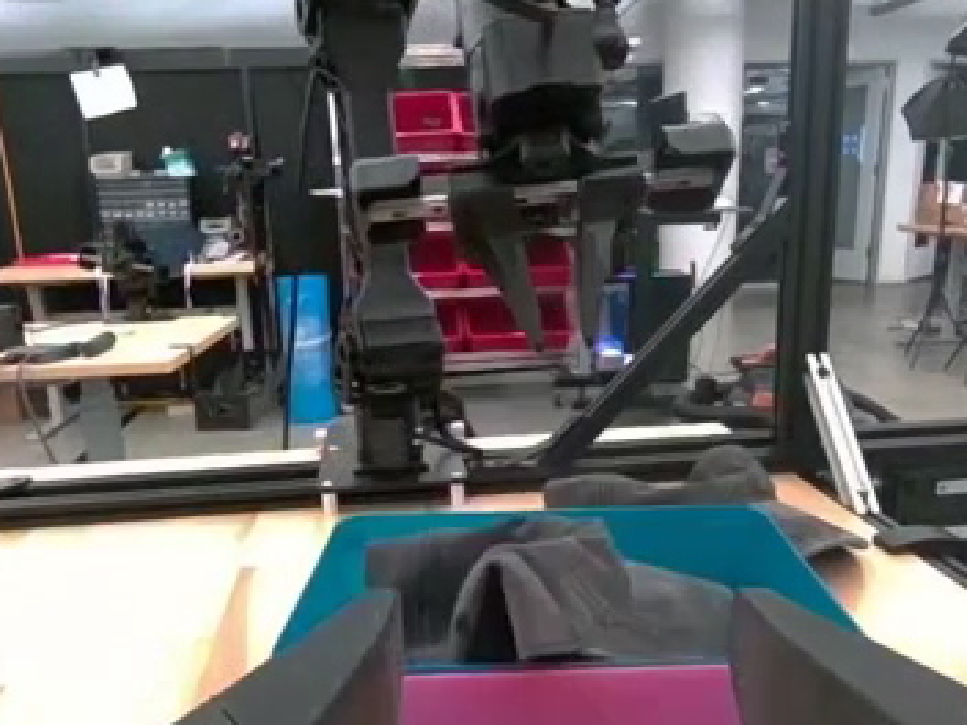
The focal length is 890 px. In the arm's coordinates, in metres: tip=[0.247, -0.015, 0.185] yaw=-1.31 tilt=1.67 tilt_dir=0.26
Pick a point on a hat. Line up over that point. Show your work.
Hat: pixel (550, 583)
Where the gripper would land: below the picture
Gap right in the picture ≈ 0.012 m
Gap up in the picture ≈ 0.257 m
Picture right, in the arm's axes = (cos(yaw), sin(yaw)) = (cos(-1.31), sin(-1.31)) = (0.258, -0.966)
Picture up, in the arm's axes = (-sin(yaw), cos(yaw)) = (0.966, 0.258)
Move = gap right × picture right + gap up × picture up = 0.012 × (0.258, -0.966) + 0.257 × (0.966, 0.258) = (0.251, 0.055) m
Goal = tip + move = (0.247, -0.015) + (0.251, 0.055) = (0.498, 0.040) m
Distance to move = √(0.251² + 0.055²) = 0.257 m
Lined up before moving (within 0.02 m)? 0.257 ≥ 0.02, so no
